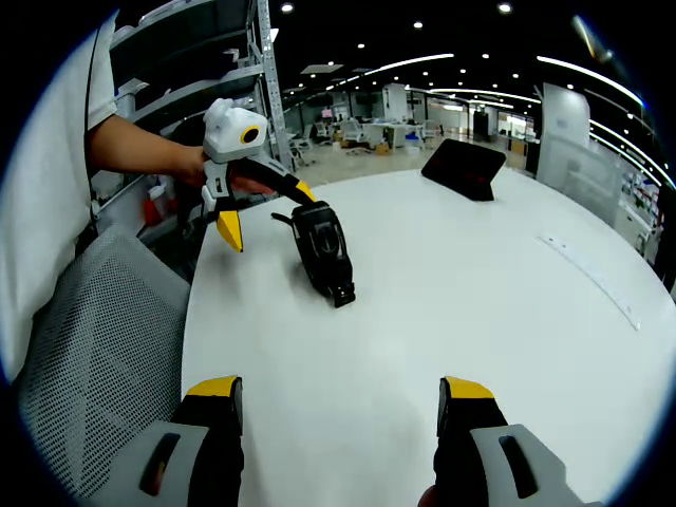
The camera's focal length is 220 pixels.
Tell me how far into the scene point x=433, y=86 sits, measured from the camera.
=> Around 3.982 m.
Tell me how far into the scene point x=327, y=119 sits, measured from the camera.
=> Around 4.714 m.
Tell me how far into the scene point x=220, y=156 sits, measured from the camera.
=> Around 0.225 m.
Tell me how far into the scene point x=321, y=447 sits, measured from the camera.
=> Around 0.122 m.
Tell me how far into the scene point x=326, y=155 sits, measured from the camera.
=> Around 4.079 m.
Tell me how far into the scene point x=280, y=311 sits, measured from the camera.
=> Around 0.235 m.
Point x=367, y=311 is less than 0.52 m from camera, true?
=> Yes.
